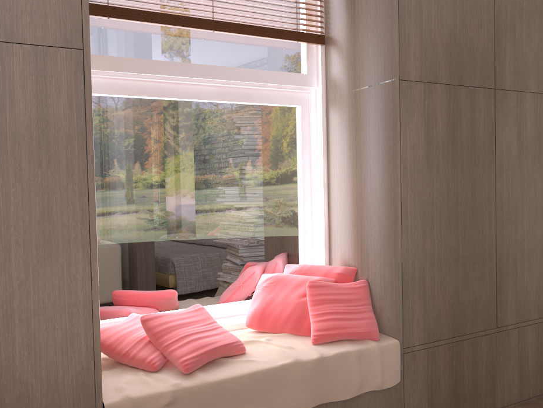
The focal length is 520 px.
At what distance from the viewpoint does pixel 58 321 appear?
1.81 m

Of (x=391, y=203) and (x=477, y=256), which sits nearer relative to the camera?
(x=391, y=203)

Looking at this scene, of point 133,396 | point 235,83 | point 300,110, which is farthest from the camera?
point 300,110

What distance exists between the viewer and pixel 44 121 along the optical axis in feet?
5.82

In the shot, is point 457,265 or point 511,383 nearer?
point 457,265

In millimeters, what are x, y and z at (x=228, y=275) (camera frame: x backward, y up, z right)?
(-2895, -399, -240)

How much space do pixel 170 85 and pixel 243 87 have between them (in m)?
0.41

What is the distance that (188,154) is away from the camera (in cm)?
277

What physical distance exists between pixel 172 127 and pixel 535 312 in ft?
7.65

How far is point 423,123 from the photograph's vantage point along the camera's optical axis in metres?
2.59

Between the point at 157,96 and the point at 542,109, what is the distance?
2.19 meters

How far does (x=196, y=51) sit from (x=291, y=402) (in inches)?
70.4

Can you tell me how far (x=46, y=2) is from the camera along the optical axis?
177 cm

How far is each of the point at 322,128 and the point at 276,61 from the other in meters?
0.46

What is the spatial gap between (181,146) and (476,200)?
5.27ft

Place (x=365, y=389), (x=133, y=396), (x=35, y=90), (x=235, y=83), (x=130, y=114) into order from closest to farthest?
(x=35, y=90)
(x=133, y=396)
(x=365, y=389)
(x=130, y=114)
(x=235, y=83)

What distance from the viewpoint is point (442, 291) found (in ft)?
8.78

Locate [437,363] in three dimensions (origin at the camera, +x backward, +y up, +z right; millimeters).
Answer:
(-2669, -819, 856)

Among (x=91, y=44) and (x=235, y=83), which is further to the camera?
(x=235, y=83)

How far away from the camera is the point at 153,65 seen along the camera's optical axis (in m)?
2.59

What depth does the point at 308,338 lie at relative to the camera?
2.57 m

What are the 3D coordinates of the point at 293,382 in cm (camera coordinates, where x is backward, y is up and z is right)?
(-225, -77, 10)

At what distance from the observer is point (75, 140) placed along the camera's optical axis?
1824mm
